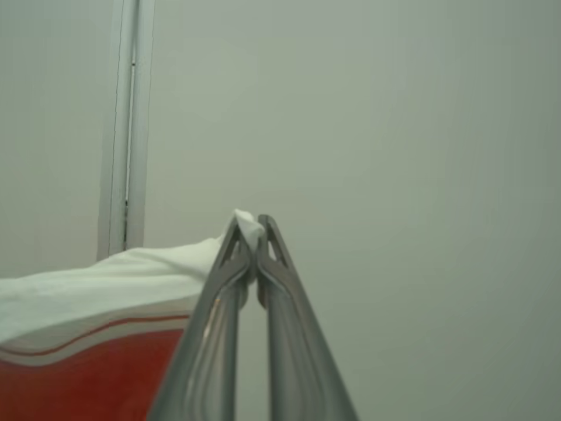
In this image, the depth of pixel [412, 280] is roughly 20.3 inches.
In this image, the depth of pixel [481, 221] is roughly 21.0 inches.
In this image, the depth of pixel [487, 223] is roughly 21.0 inches.
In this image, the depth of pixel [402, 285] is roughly 20.3 inches.
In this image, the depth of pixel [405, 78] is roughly 21.0 inches.
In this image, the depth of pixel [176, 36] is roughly 20.2 inches.
